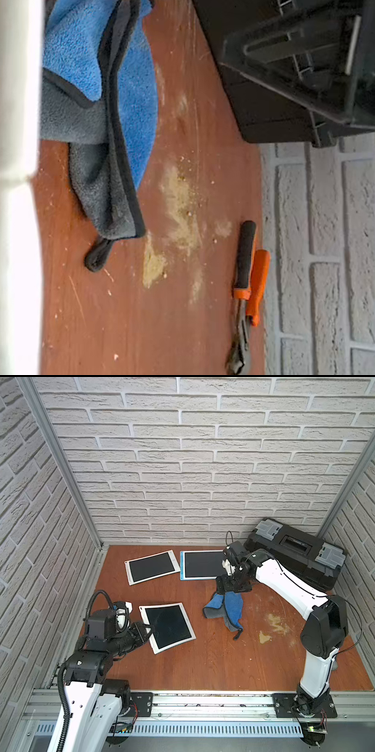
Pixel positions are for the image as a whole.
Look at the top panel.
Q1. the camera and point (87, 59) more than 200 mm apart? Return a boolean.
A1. true

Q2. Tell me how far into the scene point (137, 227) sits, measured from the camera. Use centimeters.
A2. around 44.6 cm

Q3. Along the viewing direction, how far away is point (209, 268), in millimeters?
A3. around 666 mm

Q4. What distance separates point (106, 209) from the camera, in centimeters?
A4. around 43.3 cm

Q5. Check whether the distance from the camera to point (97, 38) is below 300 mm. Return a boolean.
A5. false

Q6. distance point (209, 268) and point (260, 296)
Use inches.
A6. around 5.3 in

